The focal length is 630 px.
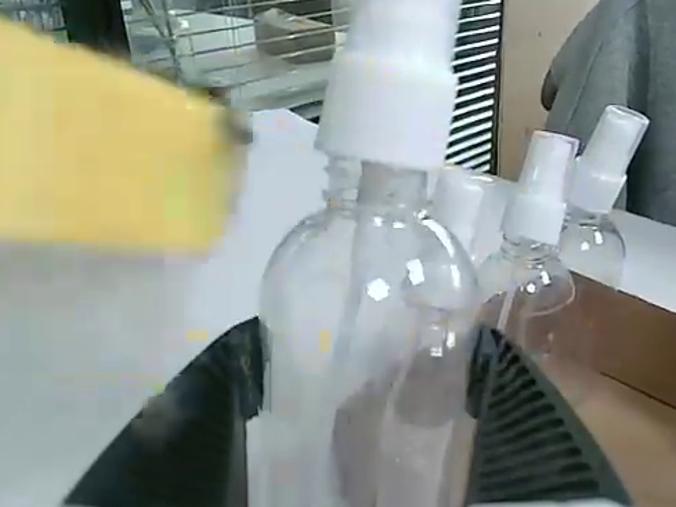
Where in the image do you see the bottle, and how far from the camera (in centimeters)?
[364,325], 10.9 centimeters

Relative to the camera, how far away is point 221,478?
89 millimetres

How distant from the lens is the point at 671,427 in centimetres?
29.4

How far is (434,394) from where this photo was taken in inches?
4.66

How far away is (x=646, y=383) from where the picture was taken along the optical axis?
12.20 inches

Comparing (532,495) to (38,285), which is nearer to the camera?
(532,495)

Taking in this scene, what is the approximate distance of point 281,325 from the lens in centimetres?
11.6

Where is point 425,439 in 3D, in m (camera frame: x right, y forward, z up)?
(0.017, 0.122, -0.036)

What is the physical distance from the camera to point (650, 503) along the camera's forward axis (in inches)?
10.28

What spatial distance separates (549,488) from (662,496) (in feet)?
0.731

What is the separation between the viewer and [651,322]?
0.974 ft

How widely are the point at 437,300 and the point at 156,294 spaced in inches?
13.82

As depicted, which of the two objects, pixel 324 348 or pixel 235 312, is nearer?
pixel 324 348

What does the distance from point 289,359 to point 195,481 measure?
0.033 meters

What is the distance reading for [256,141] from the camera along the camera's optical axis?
68.8 cm

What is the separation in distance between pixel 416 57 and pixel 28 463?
301 millimetres

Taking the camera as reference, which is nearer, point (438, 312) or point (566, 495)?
point (566, 495)

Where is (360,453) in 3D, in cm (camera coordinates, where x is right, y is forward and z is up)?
(0.4, 12.0, -3.8)
